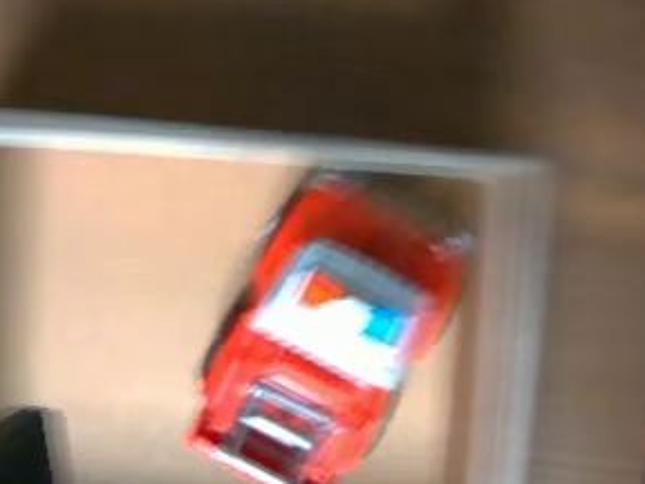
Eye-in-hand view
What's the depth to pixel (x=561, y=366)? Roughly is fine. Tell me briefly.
The camera depth at pixel (x=561, y=366) is 28cm.
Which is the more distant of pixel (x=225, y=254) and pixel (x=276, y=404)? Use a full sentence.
Looking at pixel (x=225, y=254) and pixel (x=276, y=404), the one further back is pixel (x=225, y=254).
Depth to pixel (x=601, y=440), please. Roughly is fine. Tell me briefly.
The distance between the lens and pixel (x=601, y=440) is 28cm.
